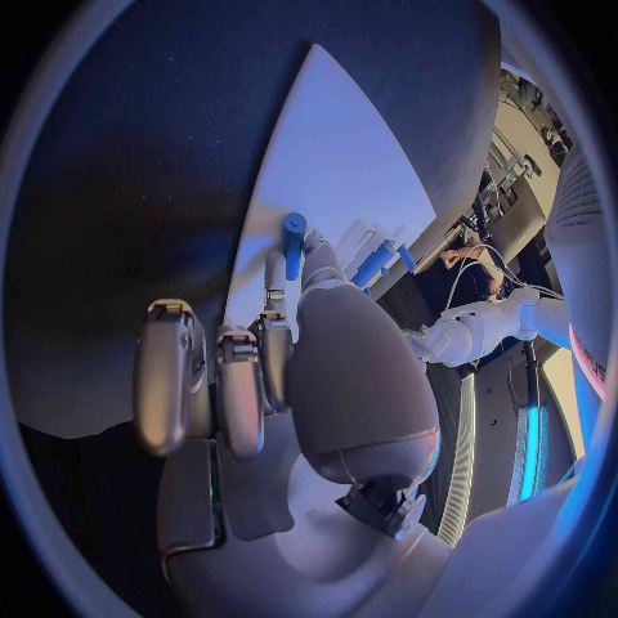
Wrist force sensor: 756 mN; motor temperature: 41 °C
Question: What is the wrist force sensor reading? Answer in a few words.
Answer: 756 mN

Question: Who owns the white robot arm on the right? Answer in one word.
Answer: Unknown

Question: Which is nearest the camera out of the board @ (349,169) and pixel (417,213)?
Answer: board @ (349,169)

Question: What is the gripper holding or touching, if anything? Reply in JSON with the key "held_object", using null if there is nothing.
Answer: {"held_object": "blue cylinder"}

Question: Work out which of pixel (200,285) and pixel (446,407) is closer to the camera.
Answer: pixel (200,285)

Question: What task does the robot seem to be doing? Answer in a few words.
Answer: Handling small blue cylinders

